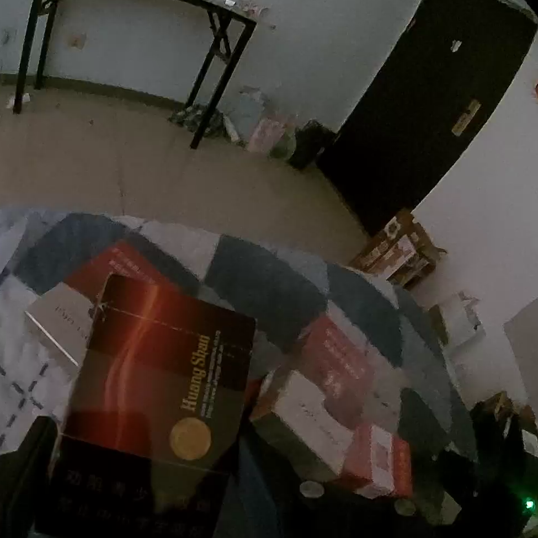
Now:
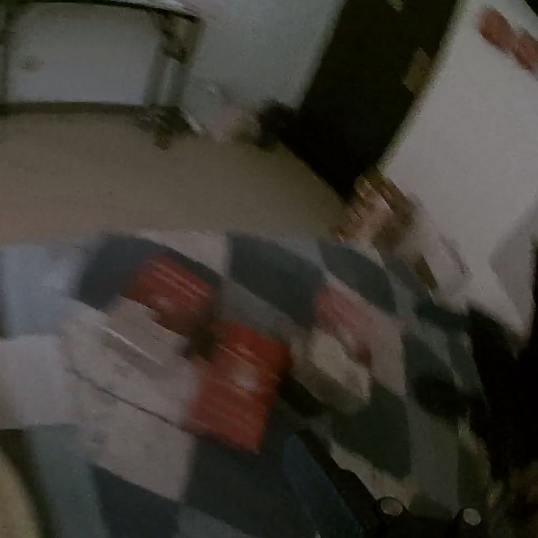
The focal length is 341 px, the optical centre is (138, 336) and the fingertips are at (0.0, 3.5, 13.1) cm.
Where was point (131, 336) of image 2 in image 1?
[57, 329]
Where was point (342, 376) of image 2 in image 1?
[314, 435]
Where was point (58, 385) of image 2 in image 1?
out of view
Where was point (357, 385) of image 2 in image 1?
[331, 449]
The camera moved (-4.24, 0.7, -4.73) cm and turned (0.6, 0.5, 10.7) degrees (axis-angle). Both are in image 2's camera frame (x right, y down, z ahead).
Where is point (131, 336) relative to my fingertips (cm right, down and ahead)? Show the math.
Same point in image 1: (57, 329)
Lens distortion: small
With the camera's turn undone = (57, 329) rotated by (-0.6, -0.5, -10.7) degrees = (54, 348)
Disparity in x = 54 - 131 = -77 px
Pixels from centre = 54 - 138 = -84 px
Depth = (focal length * move right - pixels from centre * move ahead) / disparity = (341 * (-4.24) - (-84) * (-4.73)) / (-77) = (-1445.84 - 397.32) / (-77) = -1843.16 / (-77) = 23.9 cm
Right of the camera = (x - centre x) * depth / focal length = (131 - 138) * 23.9 / 341 = -0.5 cm
Down from the camera = (y - centre y) * depth / focal length = (336 - 336) * 23.9 / 341 = 0.0 cm
Offset = (right, down, depth) - fingertips = (-0.5, 0.0, 23.9) - (0.0, 3.5, 13.1) = (-0.5, -3.5, 10.8) cm
Between the fingers? no
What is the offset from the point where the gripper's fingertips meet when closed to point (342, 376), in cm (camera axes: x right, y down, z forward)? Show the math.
Same point in image 1: (314, 435)
Lens distortion: large, but it mostly cancels out here
With the camera's turn undone = (314, 435) rotated by (-0.6, -0.5, -10.7) degrees = (326, 404)
Disparity in y = 404 - 376 = 28 px
Pixels from centre = 404 - 336 = 68 px
Depth = (focal length * move down - pixels from centre * move ahead) / disparity = (341 * 0.7 - 68 * (-4.73)) / 28 = (238.7 - (-321.64)) / 28 = 560.34 / 28 = 20.0 cm
Right of the camera: about 13.8 cm
Down from the camera: about 2.7 cm
Offset = (right, down, depth) - fingertips = (13.8, 2.7, 20.0) - (0.0, 3.5, 13.1) = (13.8, -0.8, 6.9) cm
Between the fingers? no
